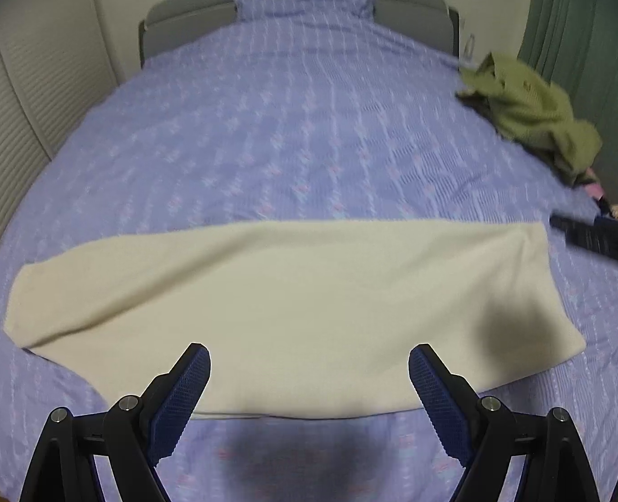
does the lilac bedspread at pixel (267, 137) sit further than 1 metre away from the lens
No

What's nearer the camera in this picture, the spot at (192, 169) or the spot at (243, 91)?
spot at (192, 169)

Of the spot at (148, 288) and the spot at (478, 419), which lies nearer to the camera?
spot at (478, 419)

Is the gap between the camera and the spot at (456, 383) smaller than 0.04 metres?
No

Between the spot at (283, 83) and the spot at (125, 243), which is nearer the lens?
spot at (125, 243)

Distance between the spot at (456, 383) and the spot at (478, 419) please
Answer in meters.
0.018

